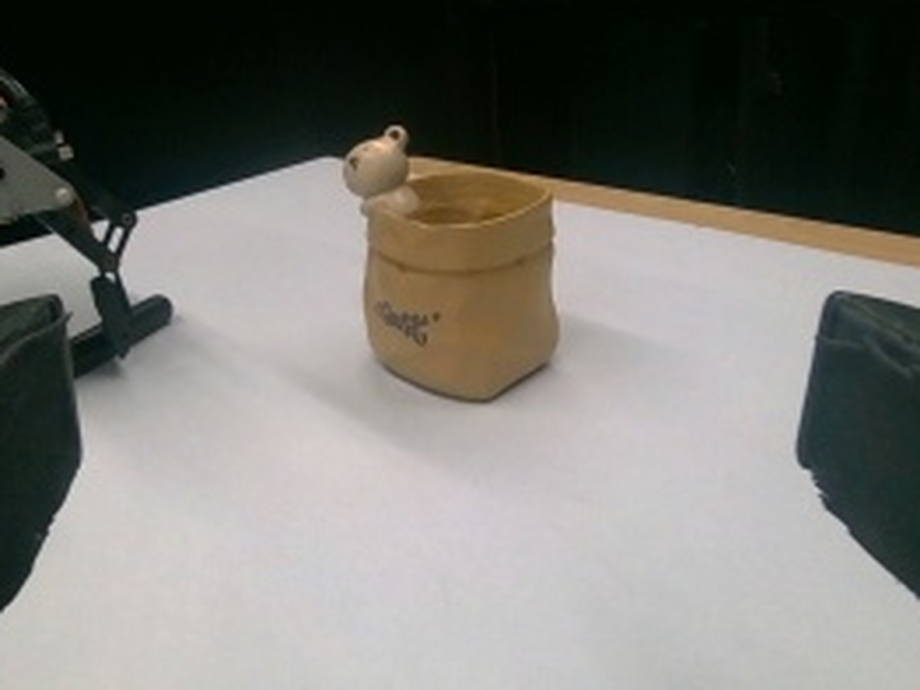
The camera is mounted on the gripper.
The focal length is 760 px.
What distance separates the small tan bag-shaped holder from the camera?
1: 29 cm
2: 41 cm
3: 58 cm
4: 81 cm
1: 29 cm
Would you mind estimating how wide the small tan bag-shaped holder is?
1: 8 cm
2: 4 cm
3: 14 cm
1: 8 cm
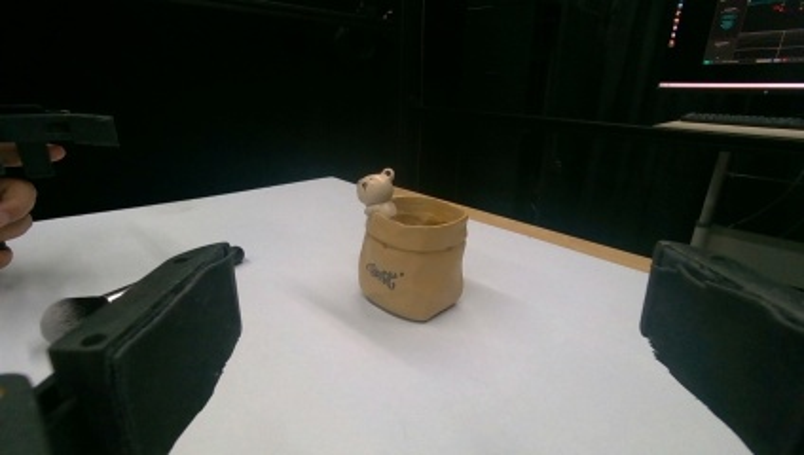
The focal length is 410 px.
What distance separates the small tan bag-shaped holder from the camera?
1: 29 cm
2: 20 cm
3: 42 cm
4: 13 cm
1: 29 cm
